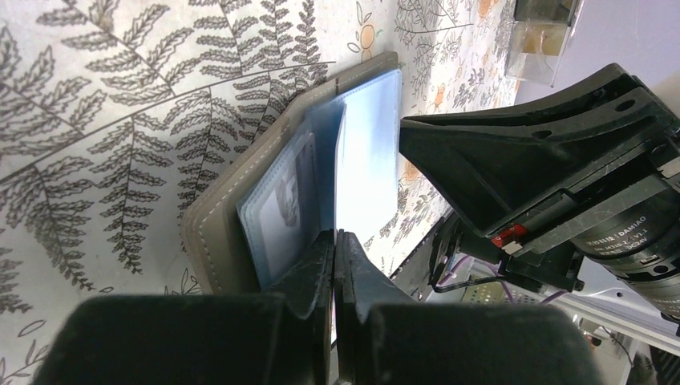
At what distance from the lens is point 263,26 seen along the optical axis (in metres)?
0.112

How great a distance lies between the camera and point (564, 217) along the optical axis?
177mm

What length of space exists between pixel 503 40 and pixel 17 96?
47.1cm

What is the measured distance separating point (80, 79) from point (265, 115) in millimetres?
58

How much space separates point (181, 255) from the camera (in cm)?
11.2

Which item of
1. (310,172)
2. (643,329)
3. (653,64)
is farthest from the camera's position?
(643,329)

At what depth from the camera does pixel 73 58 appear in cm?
7.3

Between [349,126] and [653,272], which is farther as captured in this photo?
[653,272]

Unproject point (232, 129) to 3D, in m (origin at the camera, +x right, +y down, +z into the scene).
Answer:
(-0.036, -0.022, 0.114)

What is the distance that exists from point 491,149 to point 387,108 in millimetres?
61

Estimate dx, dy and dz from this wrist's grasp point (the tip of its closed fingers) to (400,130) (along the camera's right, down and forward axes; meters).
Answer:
(0.037, -0.057, 0.054)

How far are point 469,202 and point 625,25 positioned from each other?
58.1cm

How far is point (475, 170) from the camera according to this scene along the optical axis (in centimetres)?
19.5

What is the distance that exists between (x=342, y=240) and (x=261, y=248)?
31 millimetres

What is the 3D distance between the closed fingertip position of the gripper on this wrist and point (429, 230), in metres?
0.258

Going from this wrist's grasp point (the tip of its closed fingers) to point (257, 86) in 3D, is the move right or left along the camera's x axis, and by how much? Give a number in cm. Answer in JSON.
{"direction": "left", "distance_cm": 2.7}

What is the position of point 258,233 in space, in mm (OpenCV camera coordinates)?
(-26, 11, 108)

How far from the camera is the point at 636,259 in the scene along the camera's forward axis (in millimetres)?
183

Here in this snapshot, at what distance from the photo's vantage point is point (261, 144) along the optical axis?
0.117m

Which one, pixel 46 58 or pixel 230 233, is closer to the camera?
pixel 46 58

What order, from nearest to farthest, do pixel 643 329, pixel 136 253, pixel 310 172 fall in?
pixel 136 253, pixel 310 172, pixel 643 329

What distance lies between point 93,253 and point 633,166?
214 mm

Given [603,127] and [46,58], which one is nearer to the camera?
[46,58]

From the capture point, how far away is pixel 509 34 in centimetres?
43.9

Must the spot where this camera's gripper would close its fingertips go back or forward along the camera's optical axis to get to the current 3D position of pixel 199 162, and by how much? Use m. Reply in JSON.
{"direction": "back", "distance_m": 0.042}

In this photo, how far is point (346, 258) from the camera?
106 mm

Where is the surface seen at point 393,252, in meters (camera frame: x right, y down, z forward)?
(0.044, 0.048, 0.297)
